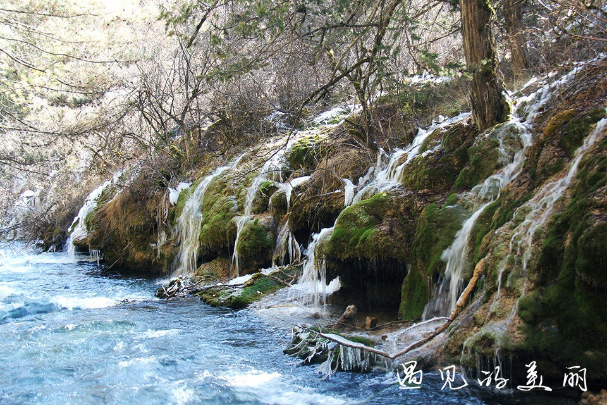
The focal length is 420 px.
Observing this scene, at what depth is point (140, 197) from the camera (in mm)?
12984

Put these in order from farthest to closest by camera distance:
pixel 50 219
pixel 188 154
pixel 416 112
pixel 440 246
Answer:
pixel 50 219
pixel 188 154
pixel 416 112
pixel 440 246

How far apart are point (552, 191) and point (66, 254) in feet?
50.8

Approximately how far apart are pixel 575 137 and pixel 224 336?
15.8 feet

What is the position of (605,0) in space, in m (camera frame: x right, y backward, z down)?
(4.67, -6.48, -3.12)

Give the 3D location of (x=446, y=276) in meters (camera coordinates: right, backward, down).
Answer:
(1.65, -4.82, 0.85)

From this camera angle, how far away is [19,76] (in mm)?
7301

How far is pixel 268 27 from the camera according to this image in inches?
240

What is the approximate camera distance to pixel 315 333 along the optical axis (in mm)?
4379

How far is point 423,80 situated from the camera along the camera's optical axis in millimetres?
8883

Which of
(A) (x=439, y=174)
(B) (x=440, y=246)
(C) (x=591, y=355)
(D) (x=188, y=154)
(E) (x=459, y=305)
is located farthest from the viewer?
(D) (x=188, y=154)

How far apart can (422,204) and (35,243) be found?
52.6 feet

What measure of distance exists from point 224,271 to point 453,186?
17.8ft

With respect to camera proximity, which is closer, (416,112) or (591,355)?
(591,355)

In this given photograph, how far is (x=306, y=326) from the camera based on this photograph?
16.9 ft

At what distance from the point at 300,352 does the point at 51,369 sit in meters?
2.75

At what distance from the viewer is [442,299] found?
4.75 meters

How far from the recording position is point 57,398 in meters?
4.00

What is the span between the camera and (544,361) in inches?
126

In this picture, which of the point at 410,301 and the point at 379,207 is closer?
the point at 410,301

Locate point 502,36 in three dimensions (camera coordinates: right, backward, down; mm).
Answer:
(3598, -7574, -3003)

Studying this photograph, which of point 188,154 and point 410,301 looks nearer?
point 410,301

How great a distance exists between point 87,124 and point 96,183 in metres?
3.40
